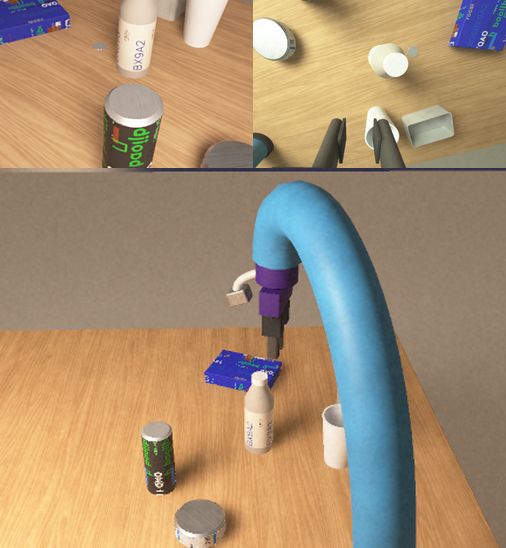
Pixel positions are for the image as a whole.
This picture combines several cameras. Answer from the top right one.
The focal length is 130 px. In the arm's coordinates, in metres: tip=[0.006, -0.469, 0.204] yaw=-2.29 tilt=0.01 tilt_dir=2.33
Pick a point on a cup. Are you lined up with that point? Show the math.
Cup: pixel (379, 115)
Going straight down, the gripper lands at: (360, 73)
Gap right in the image ≈ 0.045 m
Gap up in the image ≈ -0.088 m
Image right, in the arm's axes = (cos(yaw), sin(yaw)) = (cos(-2.29), sin(-2.29)) = (-0.659, -0.752)
Image up, in the arm's axes = (-sin(yaw), cos(yaw)) = (0.752, -0.659)
Move = gap right × image right + gap up × image up = 0.045 × (-0.659, -0.752) + (-0.088) × (0.752, -0.659) = (-0.096, 0.024) m
Target = tip + move = (0.006, -0.469) + (-0.096, 0.024) = (-0.090, -0.445) m
Distance to move = √((-0.096)² + 0.024²) = 0.099 m
Lined up (within 0.02 m)? 0.099 ≥ 0.02, so no
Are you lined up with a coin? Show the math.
Coin: pixel (412, 51)
Going straight down, the gripper lands at: (360, 73)
Gap right in the image ≈ 0.126 m
Gap up in the image ≈ 0.053 m
Image right, in the arm's axes = (cos(yaw), sin(yaw)) = (cos(-2.29), sin(-2.29)) = (-0.659, -0.752)
Image up, in the arm's axes = (-sin(yaw), cos(yaw)) = (0.752, -0.659)
Move = gap right × image right + gap up × image up = 0.126 × (-0.659, -0.752) + 0.053 × (0.752, -0.659) = (-0.043, -0.130) m
Target = tip + move = (0.006, -0.469) + (-0.043, -0.130) = (-0.037, -0.599) m
Distance to move = √((-0.043)² + (-0.130)²) = 0.137 m
Lined up (within 0.02 m)? 0.137 ≥ 0.02, so no
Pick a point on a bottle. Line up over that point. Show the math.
Bottle: pixel (391, 61)
Going straight down, the gripper lands at: (360, 73)
Gap right in the image ≈ 0.040 m
Gap up in the image ≈ 0.043 m
Image right, in the arm's axes = (cos(yaw), sin(yaw)) = (cos(-2.29), sin(-2.29)) = (-0.659, -0.752)
Image up, in the arm's axes = (-sin(yaw), cos(yaw)) = (0.752, -0.659)
Move = gap right × image right + gap up × image up = 0.040 × (-0.659, -0.752) + 0.043 × (0.752, -0.659) = (0.006, -0.058) m
Target = tip + move = (0.006, -0.469) + (0.006, -0.058) = (0.012, -0.527) m
Distance to move = √(0.006² + (-0.058)²) = 0.058 m
Lined up before the move (within 0.02 m)? 0.058 ≥ 0.02, so no
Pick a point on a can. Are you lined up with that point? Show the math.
Can: pixel (272, 38)
Going straight down, the gripper lands at: (360, 73)
Gap right in the image ≈ -0.186 m
Gap up in the image ≈ 0.074 m
Image right, in the arm's axes = (cos(yaw), sin(yaw)) = (cos(-2.29), sin(-2.29)) = (-0.659, -0.752)
Image up, in the arm's axes = (-sin(yaw), cos(yaw)) = (0.752, -0.659)
Move = gap right × image right + gap up × image up = -0.186 × (-0.659, -0.752) + 0.074 × (0.752, -0.659) = (0.178, 0.091) m
Target = tip + move = (0.006, -0.469) + (0.178, 0.091) = (0.184, -0.378) m
Distance to move = √(0.178² + 0.091²) = 0.200 m
Lined up (within 0.02 m)? 0.200 ≥ 0.02, so no
